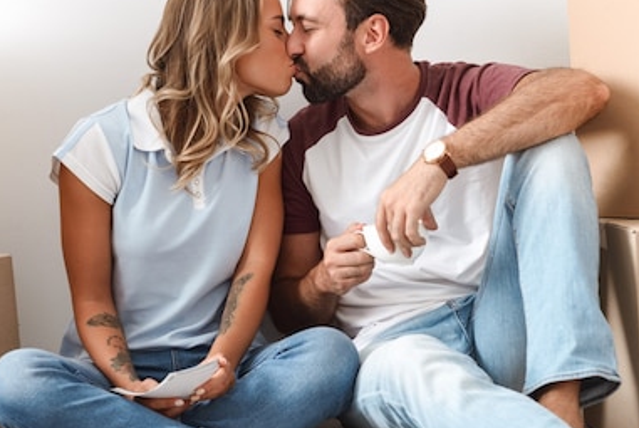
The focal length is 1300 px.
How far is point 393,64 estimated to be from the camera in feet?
6.59

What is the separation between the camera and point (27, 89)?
2.28m

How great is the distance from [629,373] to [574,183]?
0.29m

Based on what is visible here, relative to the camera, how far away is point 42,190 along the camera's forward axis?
2.29m

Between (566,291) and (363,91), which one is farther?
(363,91)

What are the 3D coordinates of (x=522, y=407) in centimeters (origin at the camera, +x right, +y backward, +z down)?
(24, -151, 22)

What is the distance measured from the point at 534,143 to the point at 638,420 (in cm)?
42

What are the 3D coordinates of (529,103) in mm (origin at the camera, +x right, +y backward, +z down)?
(292, -1820, -154)

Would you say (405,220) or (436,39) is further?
(436,39)

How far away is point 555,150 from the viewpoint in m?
1.79

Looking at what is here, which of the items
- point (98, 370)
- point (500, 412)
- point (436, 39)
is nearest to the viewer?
point (500, 412)

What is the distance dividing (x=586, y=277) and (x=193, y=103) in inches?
24.9

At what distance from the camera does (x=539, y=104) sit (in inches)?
71.7

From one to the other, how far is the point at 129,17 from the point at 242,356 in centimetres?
69

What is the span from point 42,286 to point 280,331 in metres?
0.48

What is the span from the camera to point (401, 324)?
6.29ft

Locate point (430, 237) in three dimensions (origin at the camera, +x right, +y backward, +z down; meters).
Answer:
(0.17, -1.97, 0.04)

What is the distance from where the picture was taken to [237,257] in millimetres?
1945

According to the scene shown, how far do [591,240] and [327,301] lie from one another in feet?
1.39

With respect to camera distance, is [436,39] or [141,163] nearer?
[141,163]

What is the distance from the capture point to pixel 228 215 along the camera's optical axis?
6.34ft

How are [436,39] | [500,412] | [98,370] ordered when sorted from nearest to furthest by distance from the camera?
[500,412] < [98,370] < [436,39]

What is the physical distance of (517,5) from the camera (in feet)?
7.43
